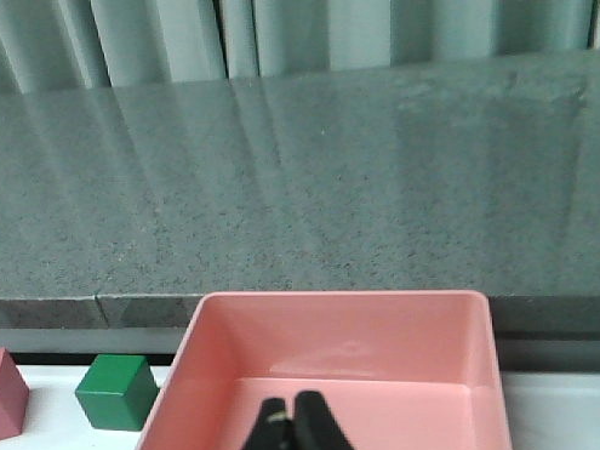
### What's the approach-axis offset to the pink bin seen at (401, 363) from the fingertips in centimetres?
about 36.0 cm

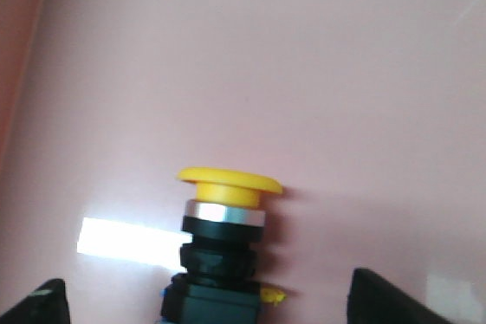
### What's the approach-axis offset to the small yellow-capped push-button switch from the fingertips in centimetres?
about 2.9 cm

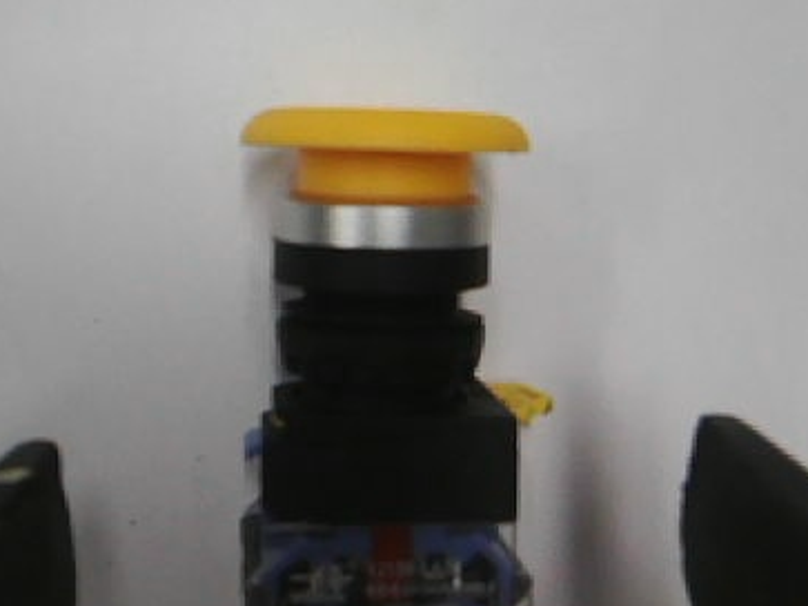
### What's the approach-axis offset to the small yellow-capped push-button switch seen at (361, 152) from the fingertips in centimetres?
about 2.5 cm

